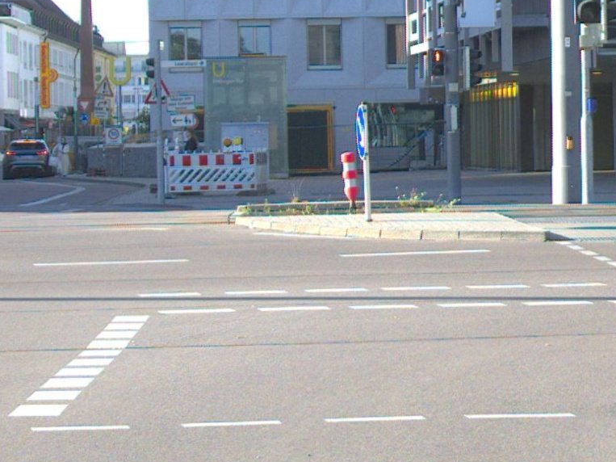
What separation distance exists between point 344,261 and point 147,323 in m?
6.45

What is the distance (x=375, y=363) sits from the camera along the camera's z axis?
1650cm

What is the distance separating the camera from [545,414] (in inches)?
540

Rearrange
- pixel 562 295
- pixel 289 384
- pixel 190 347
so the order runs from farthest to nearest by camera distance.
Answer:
pixel 562 295 → pixel 190 347 → pixel 289 384

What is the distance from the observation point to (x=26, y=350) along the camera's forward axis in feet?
58.6

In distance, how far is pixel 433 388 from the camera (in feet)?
48.8

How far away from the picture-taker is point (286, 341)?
18.3m

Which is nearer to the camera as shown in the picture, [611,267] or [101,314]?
[101,314]

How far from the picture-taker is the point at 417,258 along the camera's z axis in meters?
26.4

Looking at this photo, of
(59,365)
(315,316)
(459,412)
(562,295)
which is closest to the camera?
(459,412)

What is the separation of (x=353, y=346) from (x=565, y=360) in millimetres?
1771

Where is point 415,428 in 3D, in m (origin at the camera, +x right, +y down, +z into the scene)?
(0.51, 0.93, 13.16)

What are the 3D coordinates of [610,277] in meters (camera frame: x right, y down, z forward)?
(2.64, 0.40, 24.07)

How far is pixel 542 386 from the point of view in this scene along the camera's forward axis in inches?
591

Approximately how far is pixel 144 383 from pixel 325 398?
4.39 feet

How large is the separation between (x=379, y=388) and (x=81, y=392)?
160 centimetres

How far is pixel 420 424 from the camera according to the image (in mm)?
13354

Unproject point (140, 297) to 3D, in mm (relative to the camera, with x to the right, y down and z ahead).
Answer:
(-1331, 529, 22156)

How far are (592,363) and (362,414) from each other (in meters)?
3.01

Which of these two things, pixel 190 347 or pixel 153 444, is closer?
pixel 153 444

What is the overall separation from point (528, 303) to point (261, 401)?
7057 millimetres

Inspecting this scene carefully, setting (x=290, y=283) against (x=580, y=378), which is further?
(x=290, y=283)

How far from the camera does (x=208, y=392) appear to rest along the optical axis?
48.6ft
